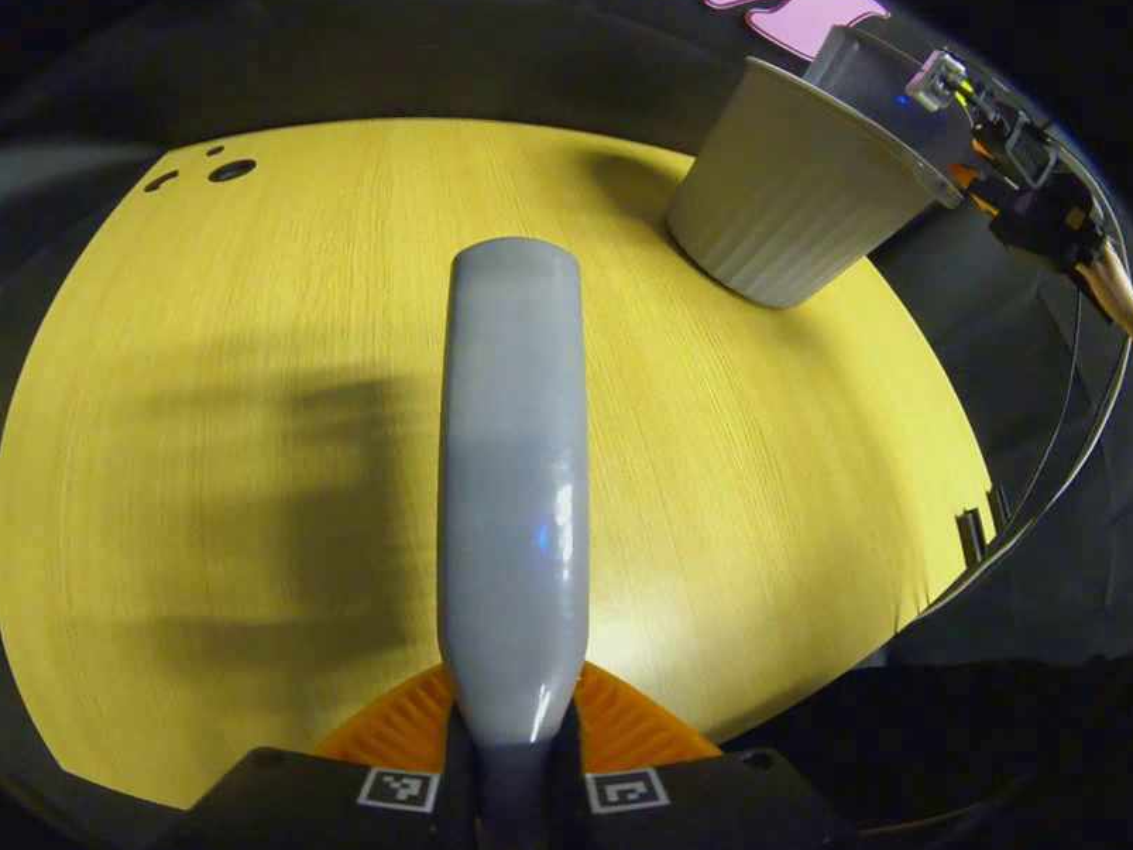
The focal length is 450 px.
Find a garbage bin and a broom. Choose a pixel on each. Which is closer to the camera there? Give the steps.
Garbage bin: at (793, 199), depth ~ 24.5 cm
Broom: at (514, 475), depth ~ 10.6 cm
Comparison: 10.6 < 24.5
Closer: broom
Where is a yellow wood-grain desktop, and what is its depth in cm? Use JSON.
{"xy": [208, 404], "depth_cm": 23.7}
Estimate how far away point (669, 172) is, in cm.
44.2
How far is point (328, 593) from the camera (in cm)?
20.8
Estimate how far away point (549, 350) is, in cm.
11.5
